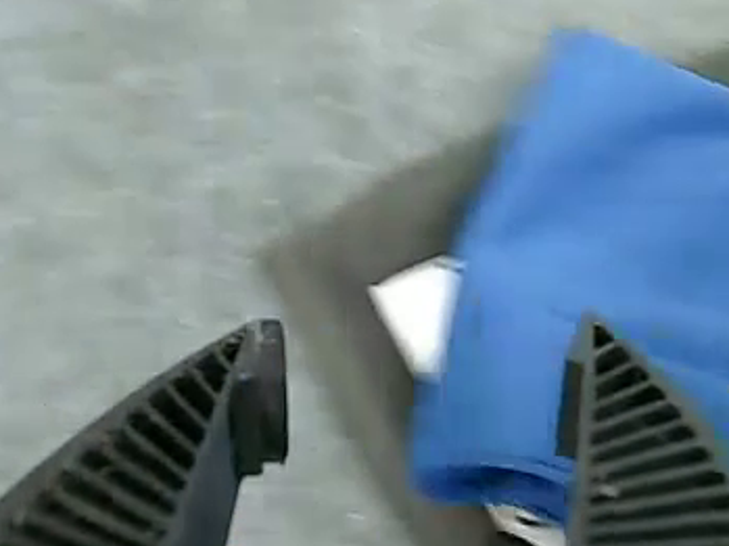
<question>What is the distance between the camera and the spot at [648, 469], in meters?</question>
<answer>I'd say 0.103 meters.</answer>
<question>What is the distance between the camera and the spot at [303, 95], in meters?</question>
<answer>I'd say 0.286 meters.</answer>
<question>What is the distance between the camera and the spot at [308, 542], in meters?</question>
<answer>I'd say 0.260 meters.</answer>
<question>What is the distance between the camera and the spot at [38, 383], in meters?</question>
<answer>I'd say 0.246 meters.</answer>
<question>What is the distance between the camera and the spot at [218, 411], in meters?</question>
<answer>I'd say 0.114 meters.</answer>
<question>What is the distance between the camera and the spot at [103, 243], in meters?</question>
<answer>I'd say 0.258 meters.</answer>
